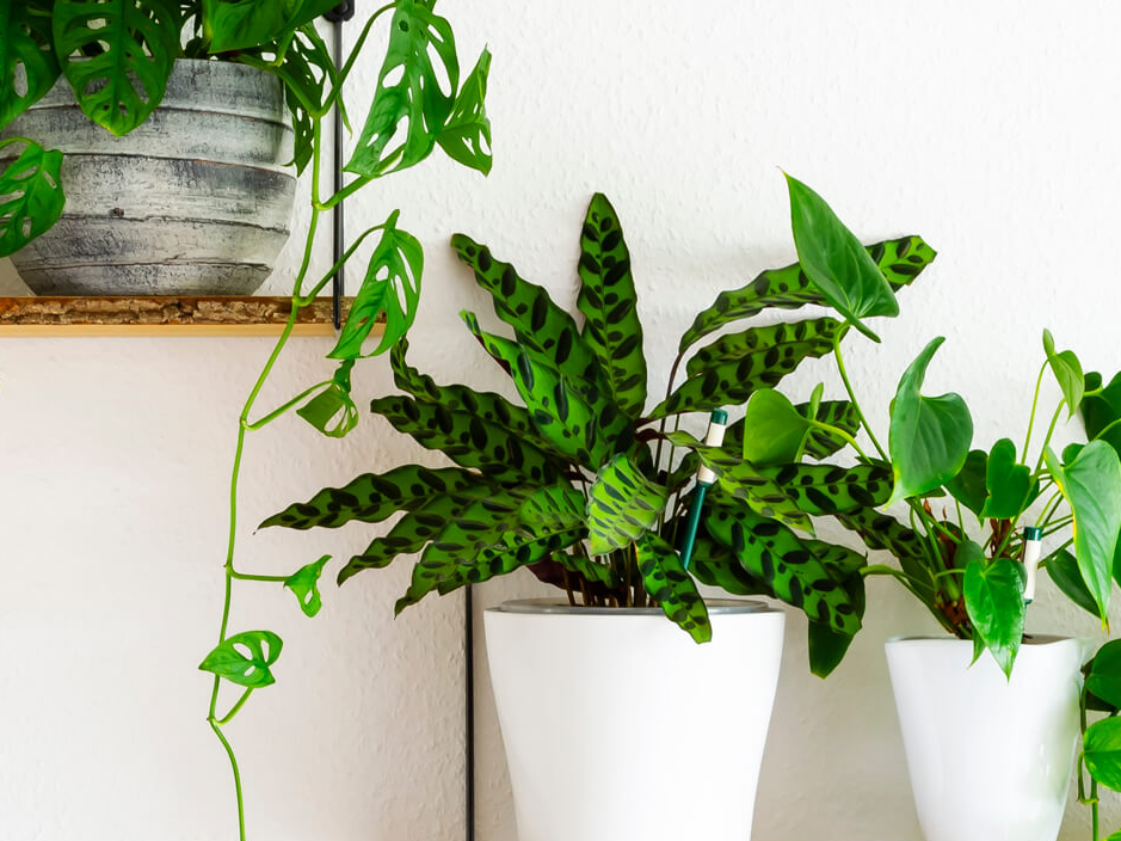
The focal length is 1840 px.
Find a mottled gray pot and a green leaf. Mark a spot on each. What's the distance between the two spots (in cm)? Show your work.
Mottled gray pot: pixel (168, 189), depth ≈ 108.3 cm
Green leaf: pixel (802, 286), depth ≈ 113.4 cm
Gap across the image ≈ 38.5 cm
Depth gap = 113.4 - 108.3 = 5.1 cm
Total distance = sqrt(gap across the image^2 + depth gap^2) = sqrt(38.5^2 + 5.1^2) = 38.8 cm
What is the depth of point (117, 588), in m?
1.245
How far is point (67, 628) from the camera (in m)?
1.245
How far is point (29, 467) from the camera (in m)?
1.249
